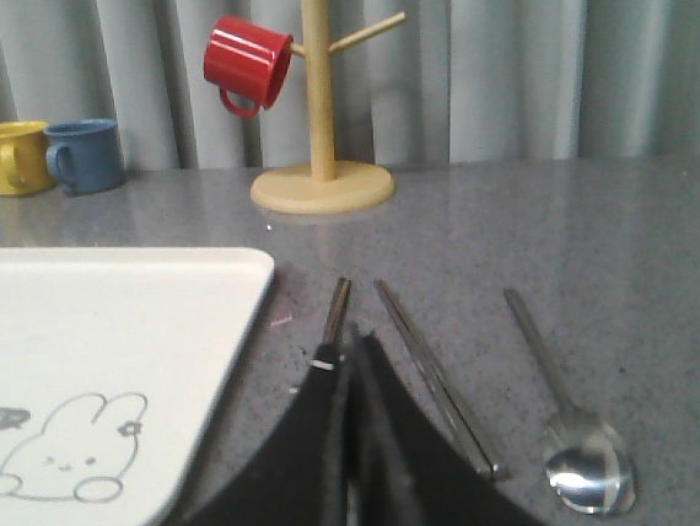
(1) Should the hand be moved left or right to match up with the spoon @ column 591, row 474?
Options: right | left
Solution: right
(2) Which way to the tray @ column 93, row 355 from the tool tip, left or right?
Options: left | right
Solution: left
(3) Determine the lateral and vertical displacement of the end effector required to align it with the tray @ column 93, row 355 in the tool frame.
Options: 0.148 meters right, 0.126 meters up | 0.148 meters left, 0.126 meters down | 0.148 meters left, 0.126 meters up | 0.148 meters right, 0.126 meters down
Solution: 0.148 meters left, 0.126 meters down
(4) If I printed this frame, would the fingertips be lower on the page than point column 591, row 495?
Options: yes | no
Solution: no
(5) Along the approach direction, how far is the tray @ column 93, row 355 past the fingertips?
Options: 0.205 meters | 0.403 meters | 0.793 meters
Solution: 0.205 meters
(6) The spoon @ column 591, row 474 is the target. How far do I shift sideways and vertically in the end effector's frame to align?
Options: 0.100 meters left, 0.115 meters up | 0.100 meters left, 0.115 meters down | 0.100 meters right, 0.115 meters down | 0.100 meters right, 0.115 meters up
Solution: 0.100 meters right, 0.115 meters down
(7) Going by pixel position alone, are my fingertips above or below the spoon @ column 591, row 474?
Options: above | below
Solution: above
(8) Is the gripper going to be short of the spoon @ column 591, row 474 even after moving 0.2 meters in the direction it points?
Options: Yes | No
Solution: No
